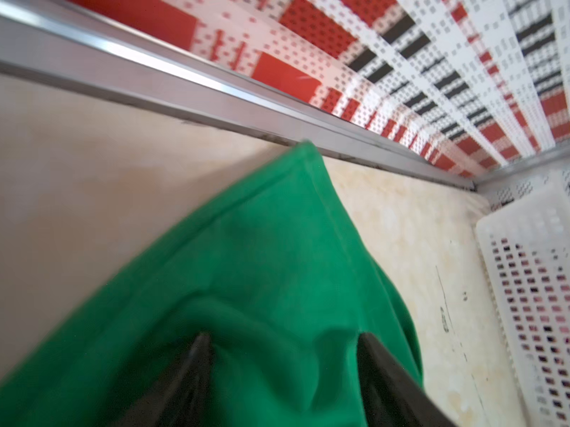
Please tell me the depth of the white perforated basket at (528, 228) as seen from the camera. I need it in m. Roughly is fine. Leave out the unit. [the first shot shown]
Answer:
0.32
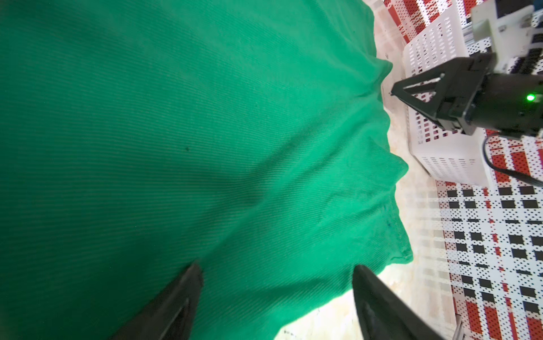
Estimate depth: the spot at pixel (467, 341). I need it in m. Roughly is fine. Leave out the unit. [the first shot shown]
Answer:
0.26
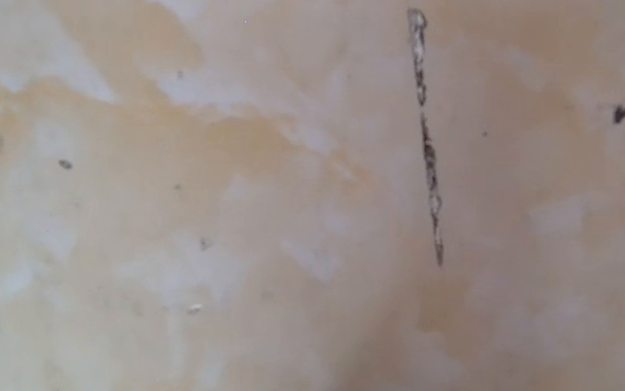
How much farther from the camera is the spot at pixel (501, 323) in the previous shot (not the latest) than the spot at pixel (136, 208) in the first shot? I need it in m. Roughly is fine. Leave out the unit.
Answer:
0.37
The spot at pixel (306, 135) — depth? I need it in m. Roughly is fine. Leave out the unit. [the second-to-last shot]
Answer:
0.16
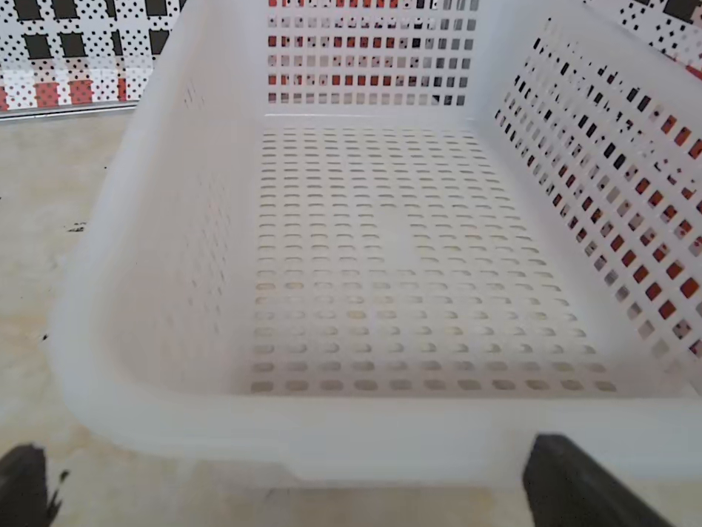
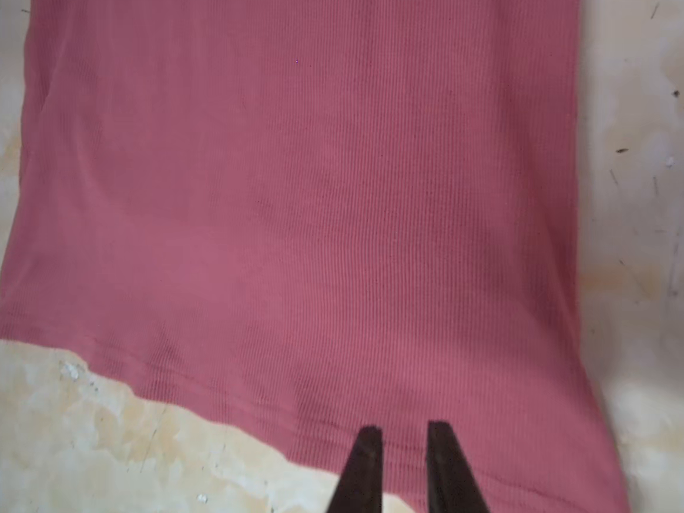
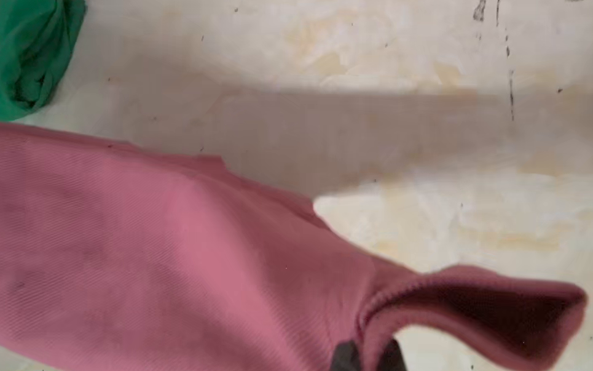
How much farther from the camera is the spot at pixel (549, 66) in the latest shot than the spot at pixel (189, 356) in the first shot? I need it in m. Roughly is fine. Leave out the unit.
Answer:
0.21
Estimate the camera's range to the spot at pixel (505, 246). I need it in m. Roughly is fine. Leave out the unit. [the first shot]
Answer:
0.34
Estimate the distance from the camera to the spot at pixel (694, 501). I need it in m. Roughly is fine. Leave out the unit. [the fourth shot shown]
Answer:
0.23
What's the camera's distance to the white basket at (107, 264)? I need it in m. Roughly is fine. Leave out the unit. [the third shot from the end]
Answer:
0.14
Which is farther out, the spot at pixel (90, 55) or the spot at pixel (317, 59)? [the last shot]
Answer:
spot at pixel (90, 55)
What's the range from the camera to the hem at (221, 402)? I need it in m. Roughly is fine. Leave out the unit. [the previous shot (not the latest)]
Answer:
0.22
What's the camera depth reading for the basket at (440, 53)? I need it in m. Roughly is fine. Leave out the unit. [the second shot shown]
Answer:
0.40
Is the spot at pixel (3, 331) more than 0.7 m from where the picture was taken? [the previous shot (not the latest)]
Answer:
nope
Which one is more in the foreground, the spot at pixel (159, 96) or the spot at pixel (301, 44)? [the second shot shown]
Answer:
spot at pixel (159, 96)
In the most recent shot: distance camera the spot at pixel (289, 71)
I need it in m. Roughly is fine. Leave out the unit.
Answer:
0.40
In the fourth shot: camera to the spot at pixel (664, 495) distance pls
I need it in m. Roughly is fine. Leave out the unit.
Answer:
0.23
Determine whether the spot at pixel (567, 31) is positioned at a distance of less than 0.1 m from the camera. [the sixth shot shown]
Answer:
nope
